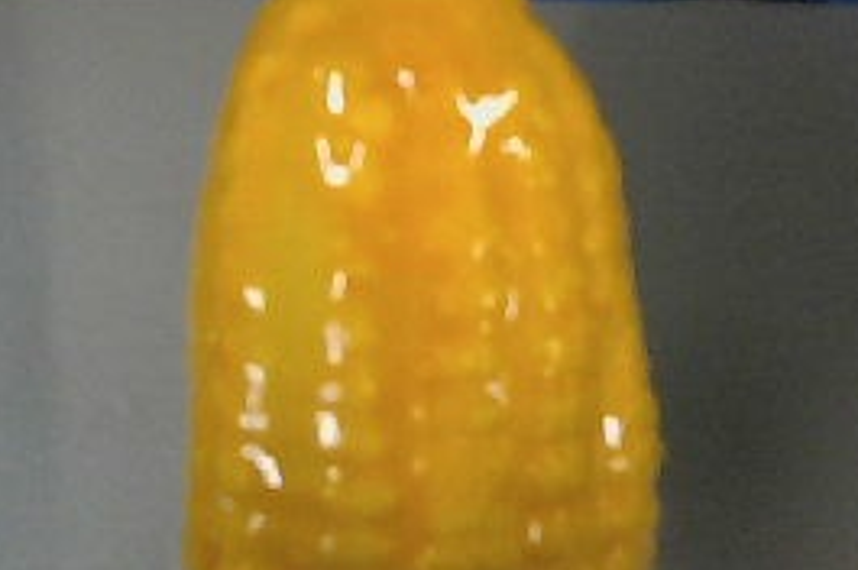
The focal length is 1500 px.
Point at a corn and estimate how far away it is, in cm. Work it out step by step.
Position in the image: (425, 419)
Opposite edges: (195, 429), (655, 429)
Size in the image = 655 - 195 = 460 px
True size ≈ 4.5 cm
Distance from the camera = focal length * true size / size in the image = 1500 * 4.5 / 460 = 14.7 cm
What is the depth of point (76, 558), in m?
0.223
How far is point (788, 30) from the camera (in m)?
0.210
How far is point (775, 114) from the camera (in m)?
0.213
